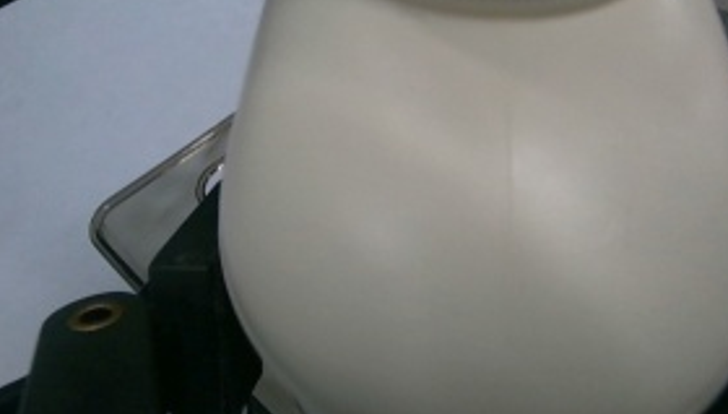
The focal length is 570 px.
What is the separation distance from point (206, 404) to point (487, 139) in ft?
0.16

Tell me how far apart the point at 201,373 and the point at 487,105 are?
50mm

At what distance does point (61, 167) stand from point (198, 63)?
0.301ft

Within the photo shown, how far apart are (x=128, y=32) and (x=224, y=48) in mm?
63

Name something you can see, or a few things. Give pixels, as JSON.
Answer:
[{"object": "bottle", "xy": [500, 222]}]

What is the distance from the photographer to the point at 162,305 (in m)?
0.07

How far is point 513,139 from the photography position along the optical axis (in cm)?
5.9

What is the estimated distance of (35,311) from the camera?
247mm

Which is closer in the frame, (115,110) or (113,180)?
(113,180)

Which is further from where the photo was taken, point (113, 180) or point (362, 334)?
point (113, 180)

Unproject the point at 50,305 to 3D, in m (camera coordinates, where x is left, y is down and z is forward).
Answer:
(0.131, 0.041, 0.248)

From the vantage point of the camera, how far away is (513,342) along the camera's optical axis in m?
0.06

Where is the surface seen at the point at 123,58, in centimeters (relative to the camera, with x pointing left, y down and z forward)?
(13.9, -8.7, 33.2)

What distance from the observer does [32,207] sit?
0.908 ft

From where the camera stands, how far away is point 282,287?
0.207 ft

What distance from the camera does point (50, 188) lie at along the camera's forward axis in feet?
0.93

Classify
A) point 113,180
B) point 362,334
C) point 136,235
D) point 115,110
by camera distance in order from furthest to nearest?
point 115,110 > point 113,180 > point 136,235 > point 362,334

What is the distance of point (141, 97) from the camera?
0.31 metres
